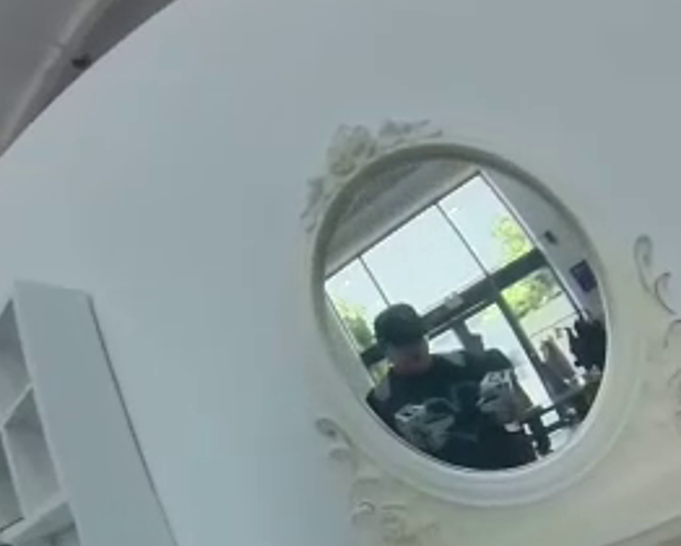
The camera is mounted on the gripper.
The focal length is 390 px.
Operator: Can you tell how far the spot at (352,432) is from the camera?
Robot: 25.7 in
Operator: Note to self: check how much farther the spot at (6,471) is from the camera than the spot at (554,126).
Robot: 9.1 in
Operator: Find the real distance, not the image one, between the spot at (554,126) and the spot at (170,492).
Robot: 44.3 in
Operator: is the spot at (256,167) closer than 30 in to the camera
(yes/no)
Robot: No
